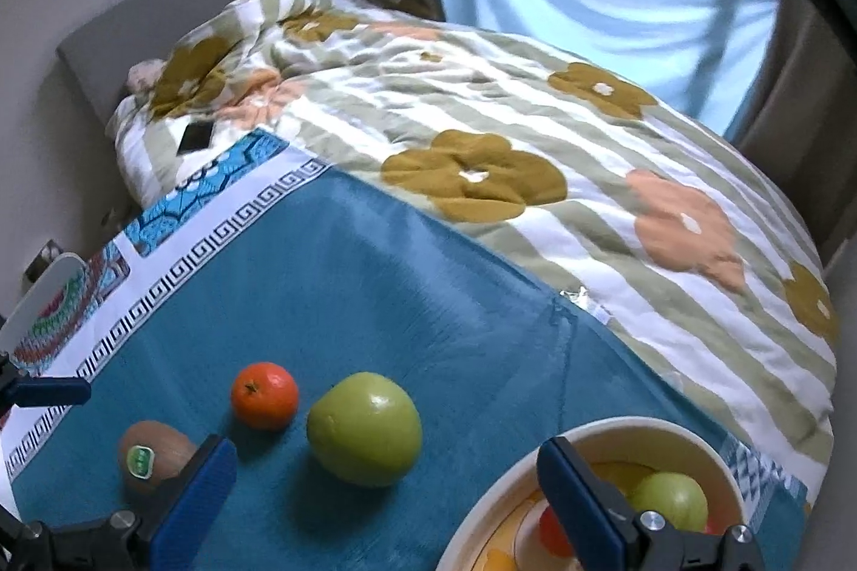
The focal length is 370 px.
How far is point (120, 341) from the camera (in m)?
0.244
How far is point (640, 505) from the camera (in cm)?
13.2
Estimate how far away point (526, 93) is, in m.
0.669
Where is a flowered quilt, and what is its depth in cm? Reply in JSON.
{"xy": [563, 167], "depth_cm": 53.1}
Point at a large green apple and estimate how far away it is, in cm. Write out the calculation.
Location: (364, 430)
Opposite edges: (328, 390), (405, 473)
Size in pixels = sqrt((405 - 328)^2 + (473 - 390)^2) = 113 px
Physical size ≈ 5.2 cm
Distance from the camera = focal length * physical size / size in pixels = 370 * 5.2 / 113 = 17.0 cm
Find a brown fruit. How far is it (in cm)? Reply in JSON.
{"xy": [155, 452], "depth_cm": 16.7}
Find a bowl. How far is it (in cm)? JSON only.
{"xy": [479, 570], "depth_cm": 15.5}
